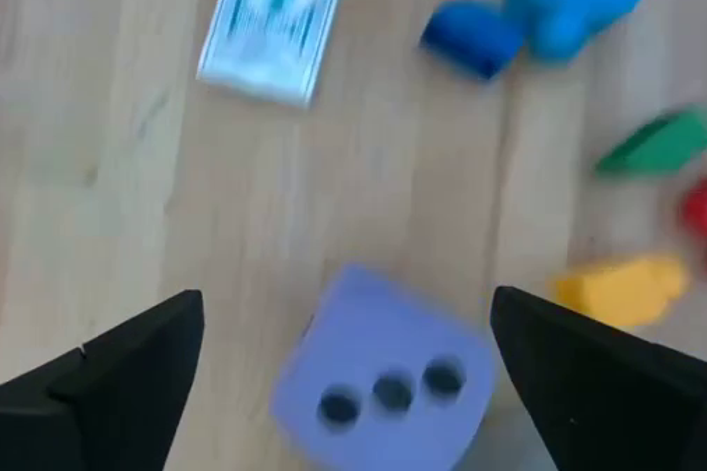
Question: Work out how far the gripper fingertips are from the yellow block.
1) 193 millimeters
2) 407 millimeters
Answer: 1

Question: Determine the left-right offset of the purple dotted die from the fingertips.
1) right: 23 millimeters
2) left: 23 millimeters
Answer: 1

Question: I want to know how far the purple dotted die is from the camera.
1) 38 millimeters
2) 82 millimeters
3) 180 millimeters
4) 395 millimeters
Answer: 3

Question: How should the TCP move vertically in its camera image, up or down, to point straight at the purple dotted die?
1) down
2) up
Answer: 1

